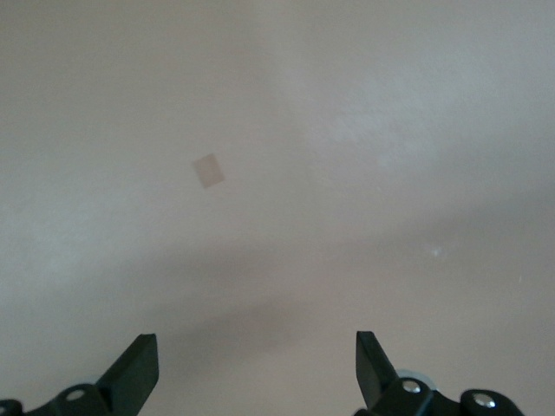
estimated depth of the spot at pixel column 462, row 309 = 346 mm
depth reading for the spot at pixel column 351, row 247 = 340 mm
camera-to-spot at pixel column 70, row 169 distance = 332 mm
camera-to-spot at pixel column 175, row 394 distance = 351 mm
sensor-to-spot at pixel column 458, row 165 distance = 335 mm
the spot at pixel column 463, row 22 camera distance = 325 mm
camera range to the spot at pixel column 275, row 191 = 335 mm
